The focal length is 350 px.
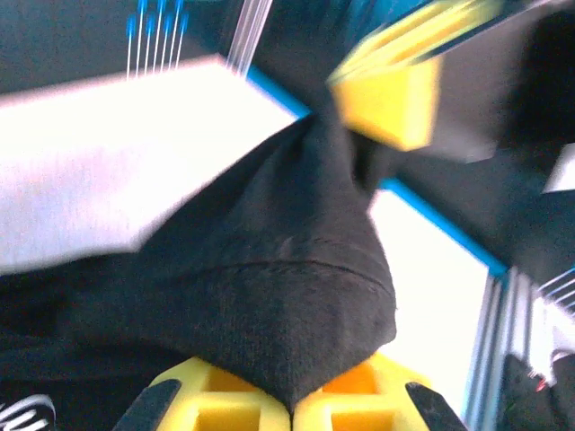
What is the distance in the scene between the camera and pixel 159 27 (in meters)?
0.586

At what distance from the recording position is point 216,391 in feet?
0.222

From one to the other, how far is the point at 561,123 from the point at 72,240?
1.370ft

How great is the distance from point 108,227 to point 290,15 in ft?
1.835

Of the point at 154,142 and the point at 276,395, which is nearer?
the point at 276,395

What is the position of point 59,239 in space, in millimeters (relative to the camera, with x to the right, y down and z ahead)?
(-242, 26, 368)

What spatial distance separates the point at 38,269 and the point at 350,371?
37.0 cm

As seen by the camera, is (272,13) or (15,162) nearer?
(15,162)

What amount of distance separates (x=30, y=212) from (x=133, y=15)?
0.345 m

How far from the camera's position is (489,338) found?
53.7cm

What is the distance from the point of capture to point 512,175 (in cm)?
61.5

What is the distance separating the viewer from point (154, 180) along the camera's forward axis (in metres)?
0.469

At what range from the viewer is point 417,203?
2.320 feet

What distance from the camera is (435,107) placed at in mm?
130

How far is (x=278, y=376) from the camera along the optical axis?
6.4cm

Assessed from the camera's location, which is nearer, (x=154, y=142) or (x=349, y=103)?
(x=349, y=103)

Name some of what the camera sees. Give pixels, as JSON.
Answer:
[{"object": "black fabric", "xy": [269, 288]}]

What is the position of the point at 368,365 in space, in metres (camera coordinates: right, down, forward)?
(0.016, 0.030, 0.070)
